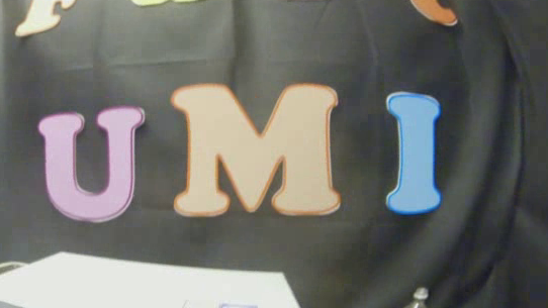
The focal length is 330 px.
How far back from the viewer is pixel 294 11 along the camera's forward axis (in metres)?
0.794

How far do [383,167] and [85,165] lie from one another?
2.337 feet

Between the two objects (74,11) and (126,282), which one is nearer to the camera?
(126,282)

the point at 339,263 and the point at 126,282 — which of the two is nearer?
the point at 126,282

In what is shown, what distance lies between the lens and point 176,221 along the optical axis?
67.6 cm

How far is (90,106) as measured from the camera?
69.7 cm

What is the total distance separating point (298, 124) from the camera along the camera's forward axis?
0.740m

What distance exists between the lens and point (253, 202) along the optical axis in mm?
702

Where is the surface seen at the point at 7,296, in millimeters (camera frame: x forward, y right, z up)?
(236, -284, -182)

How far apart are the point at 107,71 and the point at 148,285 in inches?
23.91

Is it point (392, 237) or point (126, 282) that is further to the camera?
point (392, 237)

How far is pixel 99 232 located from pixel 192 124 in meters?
0.362

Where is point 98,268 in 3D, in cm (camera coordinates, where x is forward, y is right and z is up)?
(43.7, -27.4, -21.2)

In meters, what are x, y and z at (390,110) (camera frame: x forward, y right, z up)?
(0.770, 0.301, 0.125)

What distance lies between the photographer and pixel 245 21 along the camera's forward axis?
30.37 inches

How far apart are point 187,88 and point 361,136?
0.421 m

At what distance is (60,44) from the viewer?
2.372ft

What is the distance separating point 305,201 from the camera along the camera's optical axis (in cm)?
71.6

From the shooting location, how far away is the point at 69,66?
712 millimetres

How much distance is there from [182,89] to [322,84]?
13.00 inches

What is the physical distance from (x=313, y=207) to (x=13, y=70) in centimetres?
92.2
